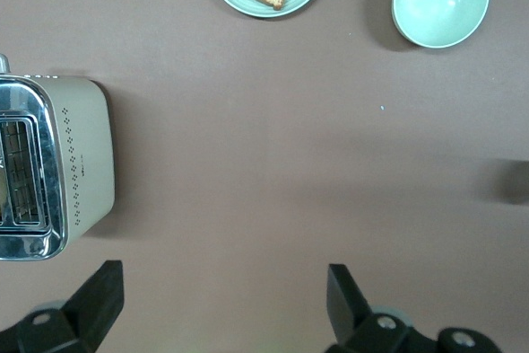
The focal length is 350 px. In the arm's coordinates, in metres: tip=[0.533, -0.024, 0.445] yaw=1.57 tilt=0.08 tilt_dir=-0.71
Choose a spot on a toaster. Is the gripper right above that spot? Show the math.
Toaster: pixel (44, 124)
Where the gripper would land: (255, 148)
Offset right in the picture ≈ -0.261 m
Offset up in the picture ≈ 0.059 m
Picture right, in the arm's axes = (cos(yaw), sin(yaw)) = (cos(1.57), sin(1.57)) = (0.001, 1.000)
Picture up, in the arm's axes = (-sin(yaw), cos(yaw)) = (-1.000, 0.001)
Move = offset right * picture right + offset up * picture up = -0.261 * (0.001, 1.000) + 0.059 * (-1.000, 0.001) = (-0.059, -0.261) m
New position = tip + move = (0.533, -0.024) + (-0.059, -0.261) = (0.474, -0.285) m
Length of the move = sqrt((-0.059)^2 + (-0.261)^2) = 0.268 m
Lined up (within 0.02 m)? 0.268 >= 0.02, so no
